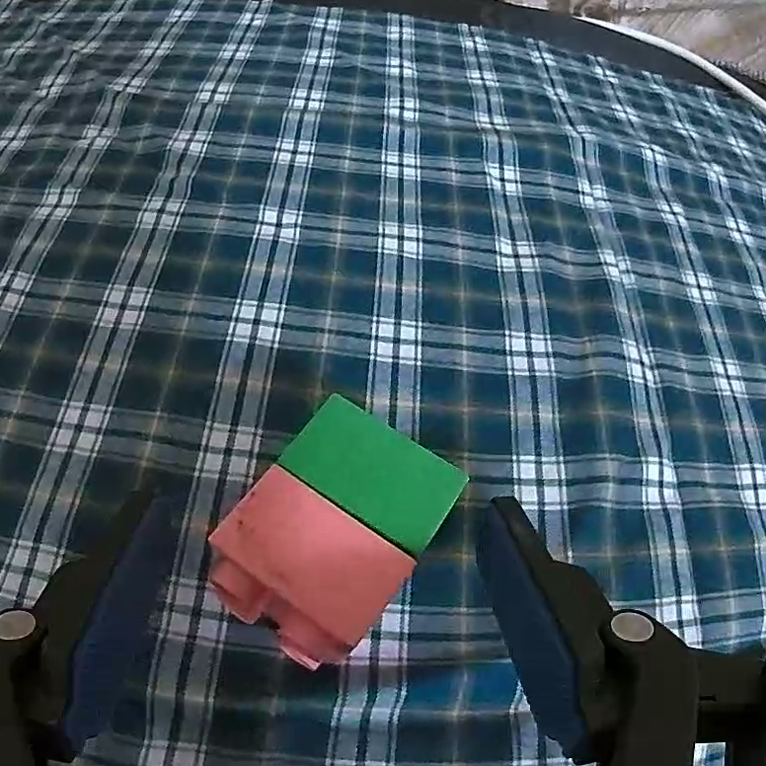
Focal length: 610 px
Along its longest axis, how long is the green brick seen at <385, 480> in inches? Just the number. 1.2
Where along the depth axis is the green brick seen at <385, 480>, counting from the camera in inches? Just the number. 4.3
